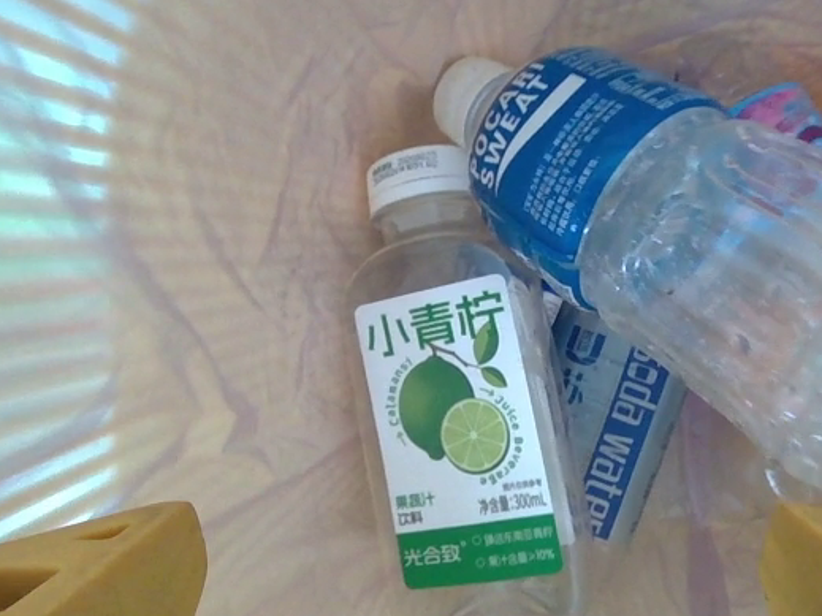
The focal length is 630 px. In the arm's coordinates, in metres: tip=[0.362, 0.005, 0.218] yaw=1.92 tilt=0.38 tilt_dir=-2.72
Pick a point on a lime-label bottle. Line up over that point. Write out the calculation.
Lime-label bottle: at (456, 455)
Where the gripper would land: (492, 387)
Gap right in the picture ~ -0.011 m
Gap up in the picture ~ -0.022 m
Picture right, in the arm's axes = (cos(yaw), sin(yaw)) = (cos(1.92), sin(1.92)) = (-0.342, 0.940)
Picture up, in the arm's axes = (-sin(yaw), cos(yaw)) = (-0.940, -0.342)
Move = gap right * picture right + gap up * picture up = -0.011 * (-0.342, 0.940) + (-0.022) * (-0.940, -0.342) = (0.024, -0.003) m
New position = tip + move = (0.362, 0.005) + (0.024, -0.003) = (0.386, 0.002) m
Length of the move = sqrt(0.024**2 + (-0.003)**2) = 0.024 m
Lined up before the move (within 0.02 m)? 0.024 >= 0.02, so no
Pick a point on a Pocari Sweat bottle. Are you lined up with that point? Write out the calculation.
Pocari Sweat bottle: at (685, 231)
Where the gripper would land: (492, 387)
Gap right in the picture ~ 0.045 m
Gap up in the picture ~ 0.047 m
Picture right, in the arm's axes = (cos(yaw), sin(yaw)) = (cos(1.92), sin(1.92)) = (-0.342, 0.940)
Picture up, in the arm's axes = (-sin(yaw), cos(yaw)) = (-0.940, -0.342)
Move = gap right * picture right + gap up * picture up = 0.045 * (-0.342, 0.940) + 0.047 * (-0.940, -0.342) = (-0.060, 0.026) m
New position = tip + move = (0.362, 0.005) + (-0.060, 0.026) = (0.302, 0.031) m
Length of the move = sqrt((-0.060)**2 + 0.026**2) = 0.065 m
Lined up (within 0.02 m)? 0.065 >= 0.02, so no
